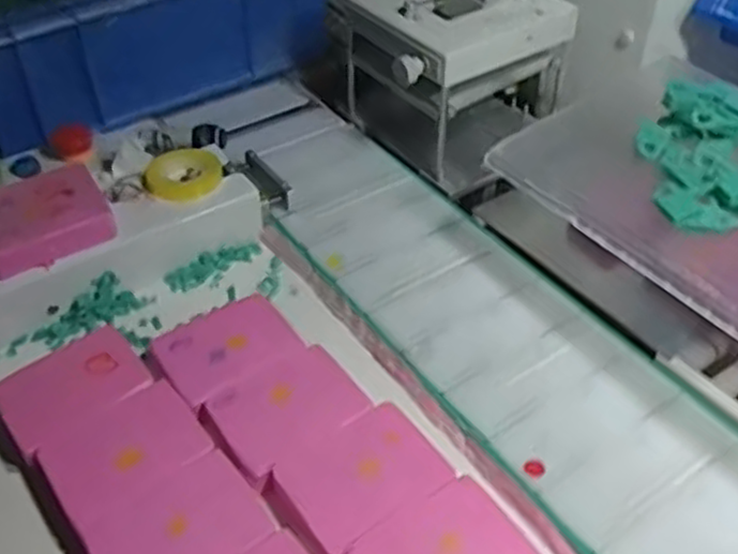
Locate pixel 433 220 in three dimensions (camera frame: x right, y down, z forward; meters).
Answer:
(0.046, -0.041, 0.564)

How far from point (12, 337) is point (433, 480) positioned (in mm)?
276

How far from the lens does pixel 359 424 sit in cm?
42.5

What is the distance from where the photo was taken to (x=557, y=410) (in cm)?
44.3

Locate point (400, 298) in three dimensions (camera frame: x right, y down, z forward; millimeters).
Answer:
(20, 14, 510)

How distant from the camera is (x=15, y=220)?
472 millimetres

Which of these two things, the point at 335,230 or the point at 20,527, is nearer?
the point at 20,527

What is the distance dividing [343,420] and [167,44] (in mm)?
384

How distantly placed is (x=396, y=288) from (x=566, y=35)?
24.6 centimetres

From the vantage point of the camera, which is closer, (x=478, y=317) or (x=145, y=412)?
(x=145, y=412)

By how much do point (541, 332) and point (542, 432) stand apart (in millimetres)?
73

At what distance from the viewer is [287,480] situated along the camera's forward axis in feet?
1.327

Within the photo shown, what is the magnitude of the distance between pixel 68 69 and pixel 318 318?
1.032 feet

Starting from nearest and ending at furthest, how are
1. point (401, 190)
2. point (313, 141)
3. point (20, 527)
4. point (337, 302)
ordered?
point (20, 527) → point (337, 302) → point (401, 190) → point (313, 141)

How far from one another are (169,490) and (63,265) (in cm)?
16.7

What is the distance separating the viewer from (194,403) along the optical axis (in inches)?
17.09

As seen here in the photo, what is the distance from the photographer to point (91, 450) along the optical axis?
414 millimetres

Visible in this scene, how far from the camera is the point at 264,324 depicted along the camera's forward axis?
0.475 m

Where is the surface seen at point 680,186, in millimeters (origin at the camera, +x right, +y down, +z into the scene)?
(166, -48, 422)

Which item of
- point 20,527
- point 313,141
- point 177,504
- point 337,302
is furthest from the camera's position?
point 313,141

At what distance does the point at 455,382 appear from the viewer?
0.458 m

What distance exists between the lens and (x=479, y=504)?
1.297 feet

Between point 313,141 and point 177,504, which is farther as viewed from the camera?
point 313,141
